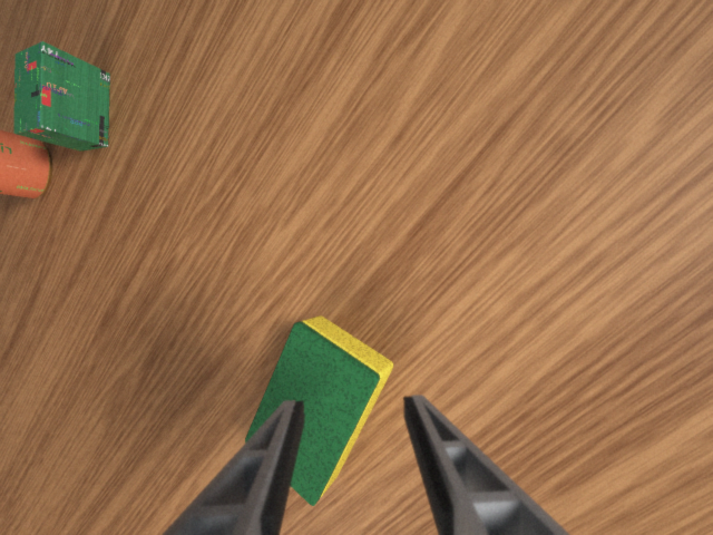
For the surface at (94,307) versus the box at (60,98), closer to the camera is the box at (60,98).
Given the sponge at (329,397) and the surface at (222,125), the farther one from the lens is the surface at (222,125).
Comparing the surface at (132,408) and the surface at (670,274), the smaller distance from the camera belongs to the surface at (670,274).
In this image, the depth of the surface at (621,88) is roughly 5.8 inches.
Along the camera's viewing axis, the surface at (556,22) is 6.2 inches out.
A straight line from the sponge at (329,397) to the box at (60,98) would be 13.4 inches long.
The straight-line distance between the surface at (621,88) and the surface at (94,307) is 17.5 inches.
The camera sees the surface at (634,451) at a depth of 5.8 inches.
